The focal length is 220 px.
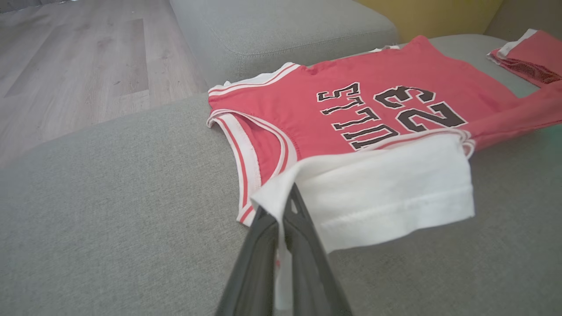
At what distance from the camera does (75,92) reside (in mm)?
1005

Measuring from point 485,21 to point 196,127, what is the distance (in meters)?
0.95

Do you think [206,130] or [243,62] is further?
[243,62]

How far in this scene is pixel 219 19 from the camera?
0.61 meters

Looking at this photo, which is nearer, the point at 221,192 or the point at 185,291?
the point at 185,291

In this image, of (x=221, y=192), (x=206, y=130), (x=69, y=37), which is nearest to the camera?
(x=221, y=192)

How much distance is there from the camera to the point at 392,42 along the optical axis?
2.092ft

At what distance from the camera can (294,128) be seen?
0.814 ft

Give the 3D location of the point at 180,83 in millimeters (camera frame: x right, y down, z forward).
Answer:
(-493, -413, 1041)

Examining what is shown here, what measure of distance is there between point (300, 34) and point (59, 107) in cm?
112.8

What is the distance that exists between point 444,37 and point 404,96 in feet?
1.28

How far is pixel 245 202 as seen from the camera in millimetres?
190

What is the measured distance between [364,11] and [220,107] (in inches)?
26.18

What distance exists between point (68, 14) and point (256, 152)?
3002 millimetres

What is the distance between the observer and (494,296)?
0.15m

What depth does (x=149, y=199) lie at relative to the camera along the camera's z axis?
0.654 feet

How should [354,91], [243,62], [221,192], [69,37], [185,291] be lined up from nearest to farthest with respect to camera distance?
[185,291] < [221,192] < [354,91] < [243,62] < [69,37]

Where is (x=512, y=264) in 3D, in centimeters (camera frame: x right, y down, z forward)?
(18.6, 7.8, 16.1)

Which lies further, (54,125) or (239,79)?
(54,125)

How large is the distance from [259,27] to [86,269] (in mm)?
586

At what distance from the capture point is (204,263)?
162mm

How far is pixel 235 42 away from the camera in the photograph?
52.4 centimetres

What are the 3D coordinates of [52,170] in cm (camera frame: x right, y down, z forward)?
(-26.5, 0.3, 23.6)
